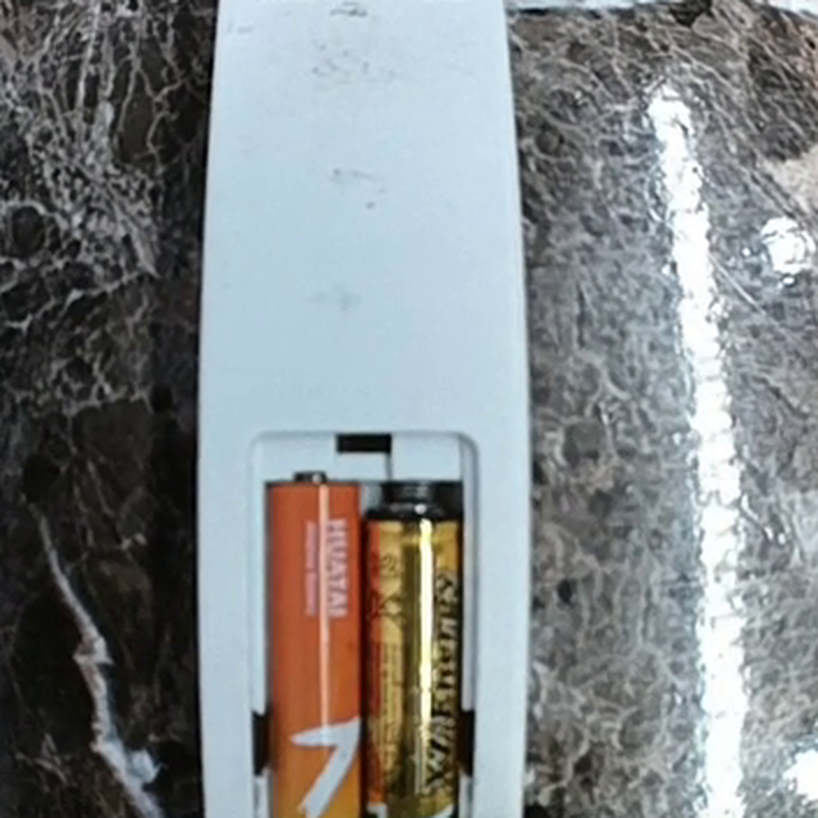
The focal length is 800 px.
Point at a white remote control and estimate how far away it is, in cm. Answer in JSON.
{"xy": [362, 214], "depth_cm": 8.4}
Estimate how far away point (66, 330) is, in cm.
10.6
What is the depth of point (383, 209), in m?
0.084
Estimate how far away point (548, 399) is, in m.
0.102
